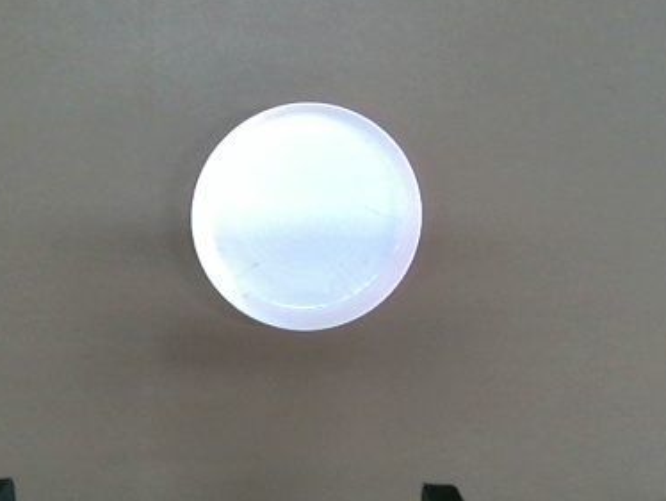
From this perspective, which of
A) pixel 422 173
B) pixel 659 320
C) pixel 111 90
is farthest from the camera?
pixel 659 320

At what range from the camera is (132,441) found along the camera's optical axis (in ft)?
1.949

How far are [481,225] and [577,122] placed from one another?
4.48 inches

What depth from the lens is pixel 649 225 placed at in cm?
61.0

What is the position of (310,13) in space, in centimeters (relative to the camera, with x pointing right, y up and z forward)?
(-1.8, 18.6, 53.9)

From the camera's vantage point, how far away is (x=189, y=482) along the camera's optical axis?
1.996 ft

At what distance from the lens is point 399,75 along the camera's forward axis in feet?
1.830

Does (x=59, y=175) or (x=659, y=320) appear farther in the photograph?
(x=659, y=320)

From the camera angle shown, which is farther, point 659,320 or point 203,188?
point 659,320

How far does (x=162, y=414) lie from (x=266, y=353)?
106 millimetres

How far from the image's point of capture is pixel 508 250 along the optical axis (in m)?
0.599

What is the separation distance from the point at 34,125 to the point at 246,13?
0.190 m

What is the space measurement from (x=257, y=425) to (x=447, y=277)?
21.0 cm

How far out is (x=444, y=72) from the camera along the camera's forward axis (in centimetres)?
56.1

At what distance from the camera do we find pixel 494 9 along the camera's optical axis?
0.556 metres

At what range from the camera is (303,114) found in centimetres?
54.4

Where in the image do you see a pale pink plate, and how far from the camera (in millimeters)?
[307,216], 567 millimeters

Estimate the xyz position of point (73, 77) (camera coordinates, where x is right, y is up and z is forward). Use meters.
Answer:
(-0.204, 0.136, 0.526)
